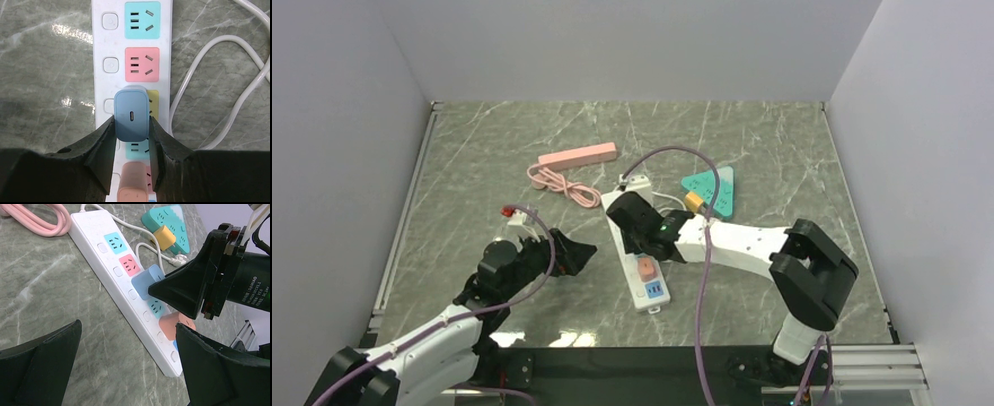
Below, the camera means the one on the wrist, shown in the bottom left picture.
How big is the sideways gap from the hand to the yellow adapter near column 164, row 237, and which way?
7.0 cm to the right.
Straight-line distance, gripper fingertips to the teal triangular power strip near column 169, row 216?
35.8 cm.
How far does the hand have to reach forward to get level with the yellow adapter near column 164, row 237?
27.8 cm.
